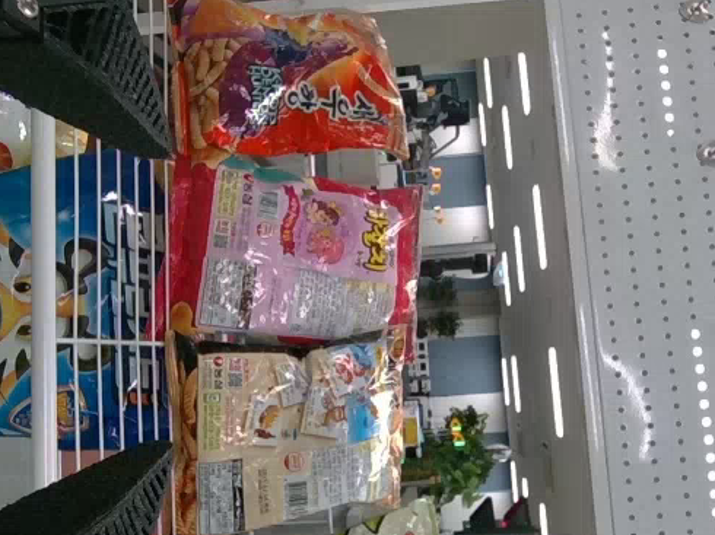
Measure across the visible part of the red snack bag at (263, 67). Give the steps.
Physical size ~ 19.1 cm
Edges: (175, 67), (390, 67)
Size in pixels = 390 - 175 = 215 px
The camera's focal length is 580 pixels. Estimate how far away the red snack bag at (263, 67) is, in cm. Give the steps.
Distance = focal length * physical size / size in pixels = 580 * 19.1 / 215 = 51.5 cm
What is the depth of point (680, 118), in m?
0.532
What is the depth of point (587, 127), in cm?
54.4
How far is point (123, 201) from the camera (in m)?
0.498
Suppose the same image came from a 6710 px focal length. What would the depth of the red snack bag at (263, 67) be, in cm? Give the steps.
Distance = focal length * physical size / size in pixels = 6710 * 19.1 / 215 = 596.1 cm
